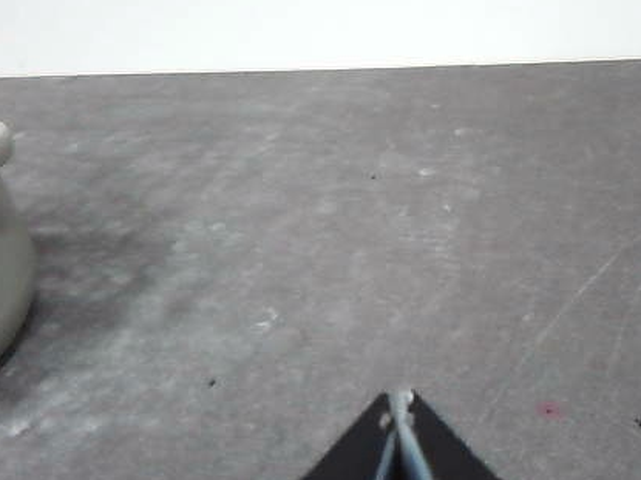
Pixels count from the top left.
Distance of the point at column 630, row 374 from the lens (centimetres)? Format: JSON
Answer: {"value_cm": 30.0}
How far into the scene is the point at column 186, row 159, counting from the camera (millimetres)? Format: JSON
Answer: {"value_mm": 605}
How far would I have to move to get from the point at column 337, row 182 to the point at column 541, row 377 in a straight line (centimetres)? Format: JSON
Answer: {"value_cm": 25.8}
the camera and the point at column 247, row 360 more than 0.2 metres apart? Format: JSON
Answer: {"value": true}
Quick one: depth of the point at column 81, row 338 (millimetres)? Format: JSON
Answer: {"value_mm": 391}
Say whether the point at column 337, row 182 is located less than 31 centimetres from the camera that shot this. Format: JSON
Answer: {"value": false}
